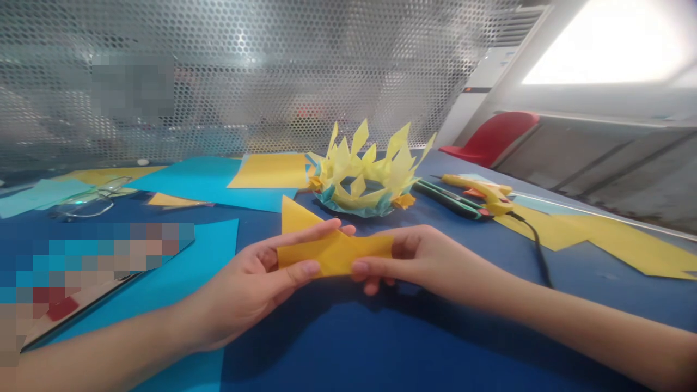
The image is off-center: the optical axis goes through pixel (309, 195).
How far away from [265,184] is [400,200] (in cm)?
23.7

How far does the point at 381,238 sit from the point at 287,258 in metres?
0.088

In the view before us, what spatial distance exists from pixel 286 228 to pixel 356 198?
0.125 meters

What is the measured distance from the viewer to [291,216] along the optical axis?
0.165m

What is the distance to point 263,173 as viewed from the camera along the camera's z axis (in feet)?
1.221

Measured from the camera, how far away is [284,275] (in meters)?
0.127

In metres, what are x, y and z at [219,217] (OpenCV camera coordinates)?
(-0.136, 0.044, 0.260)

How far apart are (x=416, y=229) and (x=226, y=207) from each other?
0.874 feet

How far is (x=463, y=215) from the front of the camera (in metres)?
0.262

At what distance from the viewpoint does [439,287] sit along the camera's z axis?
12.5cm

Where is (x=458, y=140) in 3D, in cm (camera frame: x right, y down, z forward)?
(200.6, -97.5, 229.3)

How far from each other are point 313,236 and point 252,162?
349 mm

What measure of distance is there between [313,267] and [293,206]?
0.072 metres

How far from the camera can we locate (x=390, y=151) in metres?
0.287

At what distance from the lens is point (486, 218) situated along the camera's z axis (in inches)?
9.99

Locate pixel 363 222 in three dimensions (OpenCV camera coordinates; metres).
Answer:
(0.080, 0.052, 0.253)

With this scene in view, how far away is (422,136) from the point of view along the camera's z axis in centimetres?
53.7

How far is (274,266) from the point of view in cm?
14.6

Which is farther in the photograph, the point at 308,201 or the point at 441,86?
the point at 441,86
